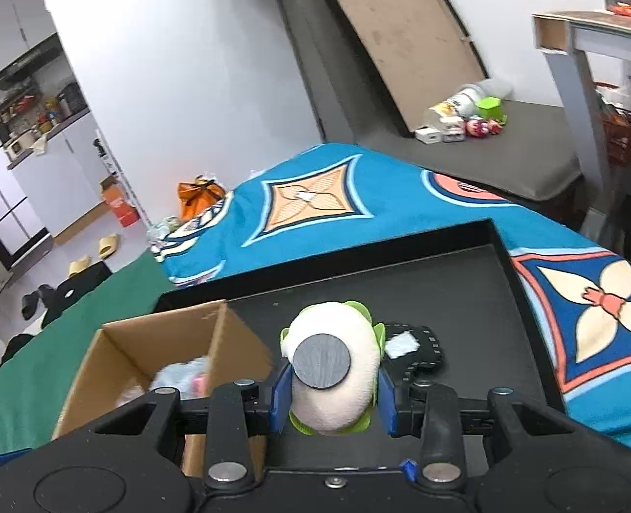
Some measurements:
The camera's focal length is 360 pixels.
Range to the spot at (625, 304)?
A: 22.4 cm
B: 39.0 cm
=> A
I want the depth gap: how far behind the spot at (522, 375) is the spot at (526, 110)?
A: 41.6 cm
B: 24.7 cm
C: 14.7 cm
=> A
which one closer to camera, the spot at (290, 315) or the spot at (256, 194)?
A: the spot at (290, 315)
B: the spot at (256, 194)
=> A
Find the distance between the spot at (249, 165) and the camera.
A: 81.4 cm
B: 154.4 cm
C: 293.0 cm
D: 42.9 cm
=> B
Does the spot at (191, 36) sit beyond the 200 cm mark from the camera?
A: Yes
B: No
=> B
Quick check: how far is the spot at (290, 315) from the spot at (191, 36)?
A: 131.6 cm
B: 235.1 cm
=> A
